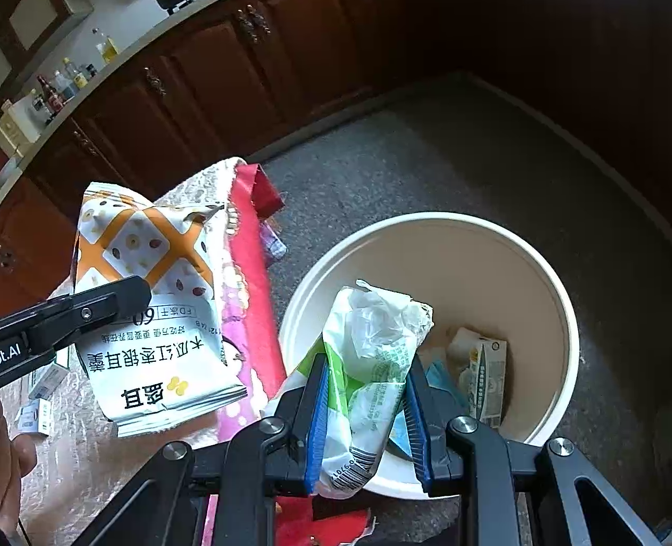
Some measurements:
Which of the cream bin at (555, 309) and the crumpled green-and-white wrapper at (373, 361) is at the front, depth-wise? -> the crumpled green-and-white wrapper
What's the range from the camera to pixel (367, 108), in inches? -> 52.7 in
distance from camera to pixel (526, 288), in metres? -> 0.293 m
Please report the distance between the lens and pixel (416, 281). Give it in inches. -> 16.6 in
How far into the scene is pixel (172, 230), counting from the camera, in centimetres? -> 16.0 cm
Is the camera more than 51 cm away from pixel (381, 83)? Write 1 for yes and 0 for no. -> 1
